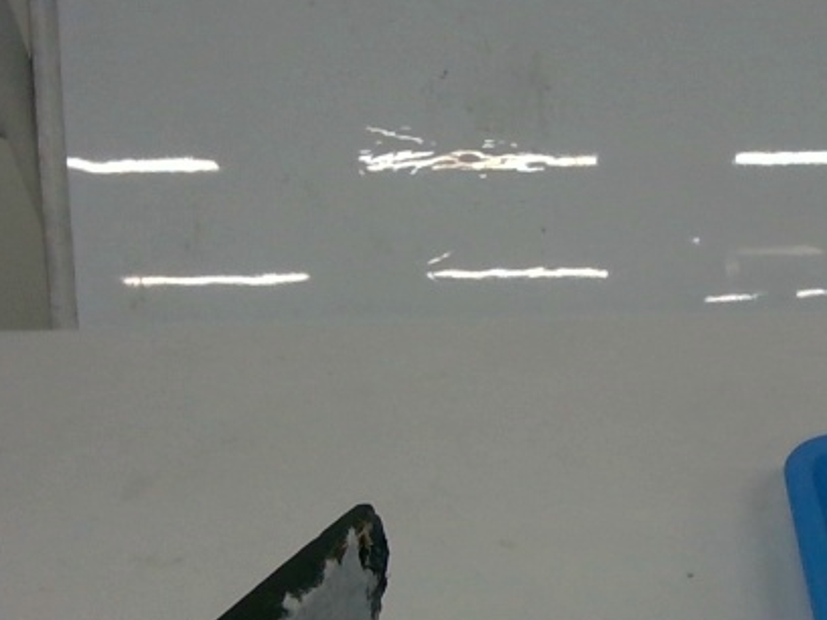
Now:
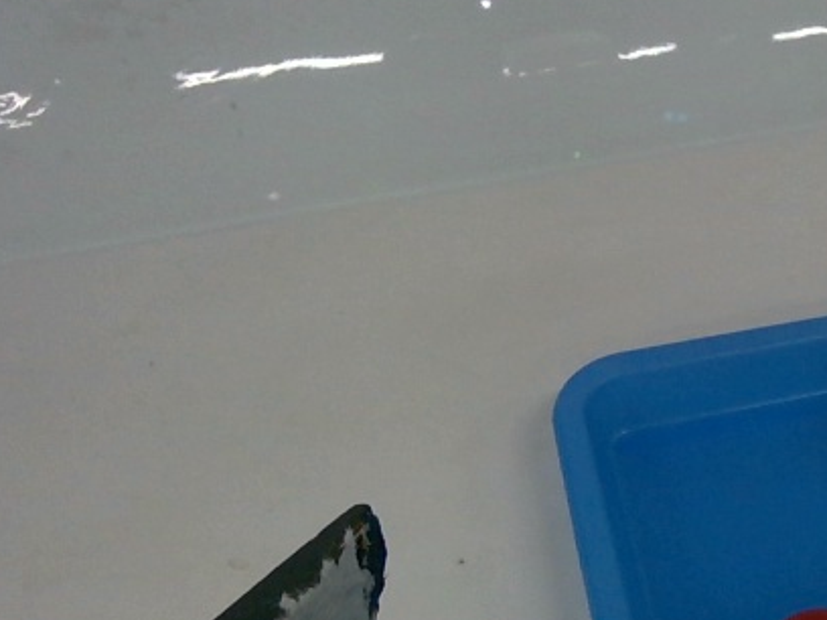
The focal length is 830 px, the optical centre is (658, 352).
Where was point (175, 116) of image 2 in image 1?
[500, 230]
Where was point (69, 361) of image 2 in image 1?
[393, 392]
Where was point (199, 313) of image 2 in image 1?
[491, 374]
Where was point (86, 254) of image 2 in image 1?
[410, 325]
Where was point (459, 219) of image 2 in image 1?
[703, 336]
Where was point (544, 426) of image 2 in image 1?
[769, 490]
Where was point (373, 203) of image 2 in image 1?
[633, 318]
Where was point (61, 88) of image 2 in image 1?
[430, 201]
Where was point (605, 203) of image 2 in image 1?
out of view
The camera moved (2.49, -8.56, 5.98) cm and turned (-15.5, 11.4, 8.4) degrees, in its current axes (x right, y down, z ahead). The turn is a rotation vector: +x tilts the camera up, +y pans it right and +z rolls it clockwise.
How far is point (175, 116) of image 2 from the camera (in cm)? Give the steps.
Same point in image 1: (500, 230)
Lens distortion: small
With the camera's turn undone = (500, 230) rotated by (15.5, -11.4, -8.4) degrees = (261, 11)
Parallax in y = 11 - 116 = -105 px
Pixels from centre = 11 - 352 = -341 px
Depth = (focal length * move down - pixels from centre * move ahead) / parallax = (830 * (-8.56) - (-341) * 5.98) / (-105) = (-7104.8 - (-2039.18)) / (-105) = -5065.62 / (-105) = 48.2 cm
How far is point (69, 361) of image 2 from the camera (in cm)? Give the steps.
Same point in image 1: (393, 392)
Lens distortion: small
With the camera's turn undone = (393, 392) rotated by (15.5, -11.4, -8.4) degrees = (181, 214)
Parallax in y = 214 - 361 = -147 px
Pixels from centre = 214 - 352 = -138 px
Depth = (focal length * move down - pixels from centre * move ahead) / parallax = (830 * (-8.56) - (-138) * 5.98) / (-147) = (-7104.8 - (-825.24)) / (-147) = -6279.56 / (-147) = 42.7 cm
